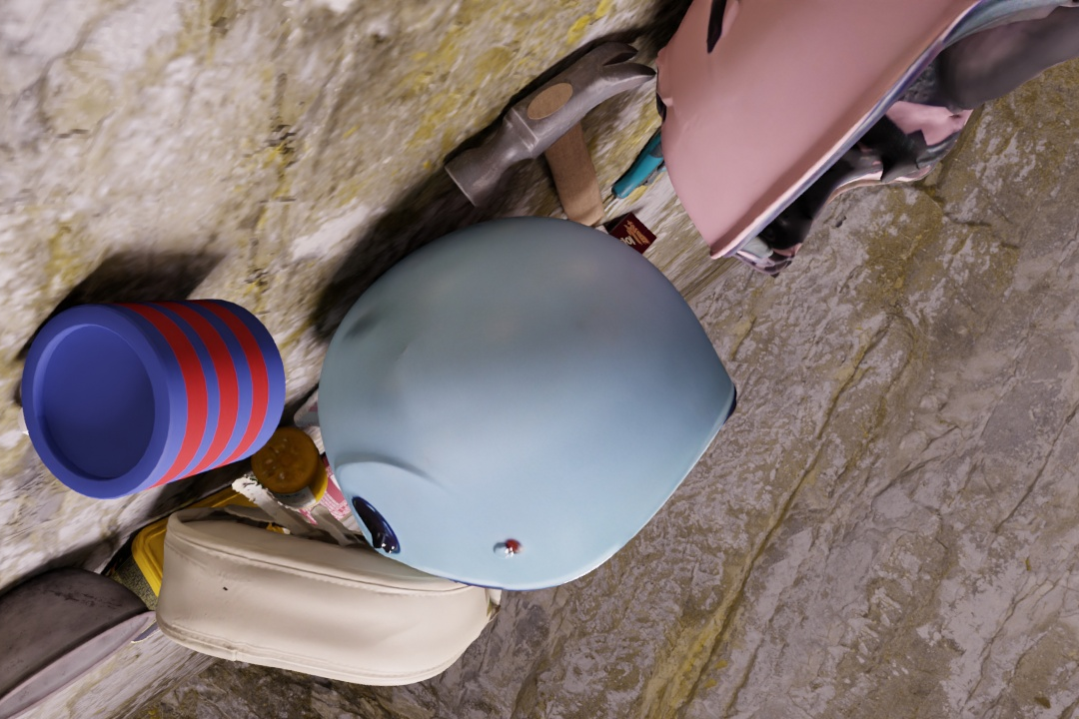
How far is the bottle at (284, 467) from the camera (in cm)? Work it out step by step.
Endpoints: (267, 442), (322, 496)
Real span ≈ 6.7 cm
Span in pixels = √((322 − 267)² + (496 − 442)²) = 77 px
Focal length ≈ 920 px
Depth = focal length × real span / span in pixels = 920 × 6.7 / 77 = 80.1 cm
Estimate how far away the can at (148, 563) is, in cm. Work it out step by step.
Endpoints: (250, 499), (132, 642)
Real span ≈ 16.0 cm
Span in pixels = √((250 − 132)² + (642 − 499)²) = 185 px
Depth = focal length × real span / span in pixels = 920 × 16.0 / 185 = 79.6 cm
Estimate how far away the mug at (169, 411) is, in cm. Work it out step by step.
Endpoints: (19, 399), (284, 399)
Real span ≈ 11.2 cm
Span in pixels = 284 − 19 = 265 px
Depth = focal length × real span / span in pixels = 920 × 11.2 / 265 = 38.9 cm
